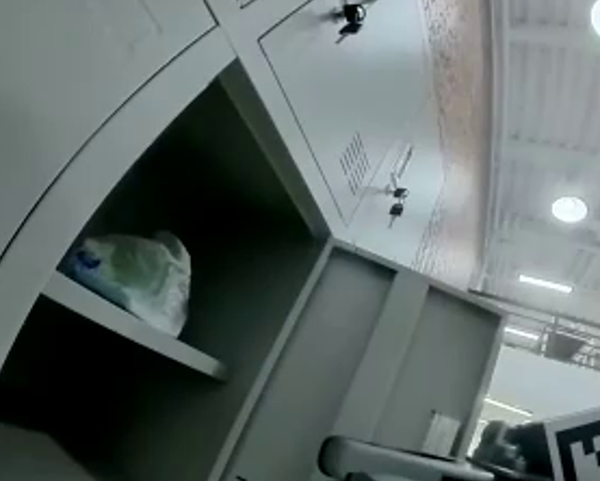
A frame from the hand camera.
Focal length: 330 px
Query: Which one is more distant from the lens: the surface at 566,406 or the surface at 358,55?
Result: the surface at 566,406
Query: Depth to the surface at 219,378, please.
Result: 36.9 centimetres
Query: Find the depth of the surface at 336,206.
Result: 43.8 centimetres
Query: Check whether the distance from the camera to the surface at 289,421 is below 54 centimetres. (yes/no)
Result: yes
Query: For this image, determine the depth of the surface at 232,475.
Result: 31.1 centimetres
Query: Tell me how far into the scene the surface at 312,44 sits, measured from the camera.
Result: 34.1 centimetres
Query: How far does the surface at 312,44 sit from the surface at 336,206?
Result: 19.5 centimetres
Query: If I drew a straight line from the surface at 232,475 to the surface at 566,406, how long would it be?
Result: 526.0 centimetres
